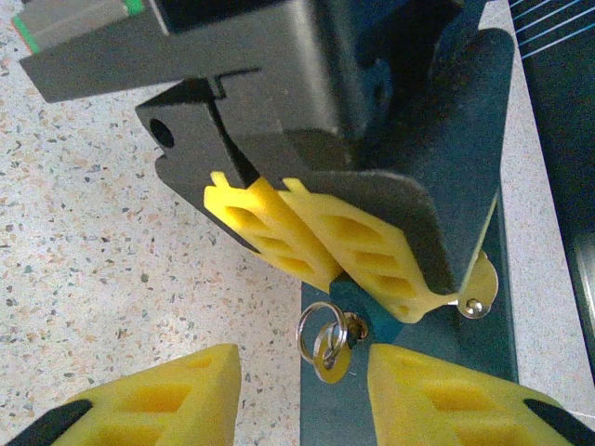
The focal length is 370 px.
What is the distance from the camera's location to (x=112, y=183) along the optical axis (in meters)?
0.16

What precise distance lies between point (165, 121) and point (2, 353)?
121 millimetres

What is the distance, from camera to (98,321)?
146 millimetres

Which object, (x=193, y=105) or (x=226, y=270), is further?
(x=226, y=270)

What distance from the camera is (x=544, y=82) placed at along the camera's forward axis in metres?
0.49

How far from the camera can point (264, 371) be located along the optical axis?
0.19 m

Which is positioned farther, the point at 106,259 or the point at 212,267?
the point at 212,267

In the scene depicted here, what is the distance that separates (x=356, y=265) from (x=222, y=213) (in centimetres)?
3.1

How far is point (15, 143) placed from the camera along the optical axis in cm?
13.8

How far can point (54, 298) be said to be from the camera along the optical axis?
5.43 inches

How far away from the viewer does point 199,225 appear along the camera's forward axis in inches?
6.98

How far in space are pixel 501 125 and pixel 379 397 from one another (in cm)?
6.5

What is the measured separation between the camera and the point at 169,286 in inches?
6.48

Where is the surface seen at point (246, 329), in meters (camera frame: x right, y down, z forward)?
(-0.026, 0.052, 0.184)

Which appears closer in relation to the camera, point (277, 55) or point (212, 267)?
point (277, 55)

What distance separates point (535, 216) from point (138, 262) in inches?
17.70

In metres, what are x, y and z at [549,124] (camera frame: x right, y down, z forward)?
(0.341, -0.140, 0.489)

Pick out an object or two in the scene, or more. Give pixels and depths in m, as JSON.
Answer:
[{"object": "small key", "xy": [328, 360], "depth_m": 0.086}]
